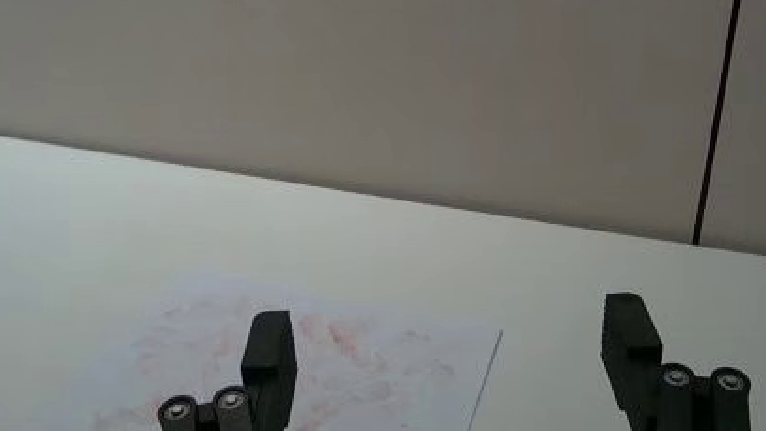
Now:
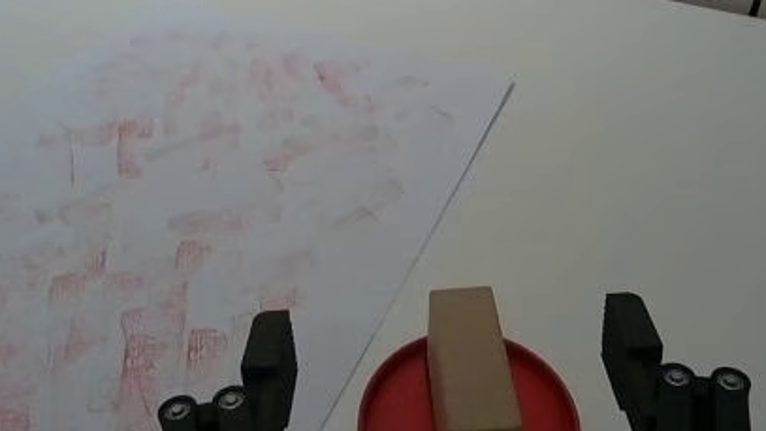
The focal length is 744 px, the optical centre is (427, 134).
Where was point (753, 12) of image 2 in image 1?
[695, 240]
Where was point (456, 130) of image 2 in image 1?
[457, 382]
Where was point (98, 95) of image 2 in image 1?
[143, 371]
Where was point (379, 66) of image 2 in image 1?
[384, 323]
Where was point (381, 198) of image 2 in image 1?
out of view
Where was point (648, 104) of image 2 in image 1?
hidden
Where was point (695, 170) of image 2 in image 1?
hidden
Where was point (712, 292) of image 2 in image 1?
out of view
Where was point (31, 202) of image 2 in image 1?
out of view
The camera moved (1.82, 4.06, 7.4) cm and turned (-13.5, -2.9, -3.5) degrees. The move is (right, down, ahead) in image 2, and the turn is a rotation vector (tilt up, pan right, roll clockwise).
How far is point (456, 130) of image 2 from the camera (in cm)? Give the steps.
Match in image 1: (457, 382)
Lens distortion: small
Without the rotation = (457, 382) rotated by (13.5, 2.9, 3.5) degrees = (483, 201)
Parallax in y = 201 − 130 = 71 px
Pixels from centre = 201 − 134 = 67 px
Depth = (focal length × move down − pixels from centre × move ahead) ÷ parallax = (744 × 4.06 − 67 × 7.4) ÷ 71 = (3020.64 − 495.8) ÷ 71 = 2524.84 ÷ 71 = 35.6 cm
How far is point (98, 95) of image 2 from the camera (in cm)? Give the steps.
Match in image 1: (143, 371)
Lens distortion: small
Without the rotation = (143, 371) rotated by (13.5, 2.9, 3.5) degrees = (188, 171)
Parallax in x = 188 − 98 = 90 px
Pixels from centre = 188 − 427 = -239 px
Depth = (focal length × move right − pixels from centre × move ahead) ÷ parallax = (744 × 1.82 − (-239) × 7.4) ÷ 90 = (1354.08 − (-1768.6)) ÷ 90 = 3122.68 ÷ 90 = 34.7 cm
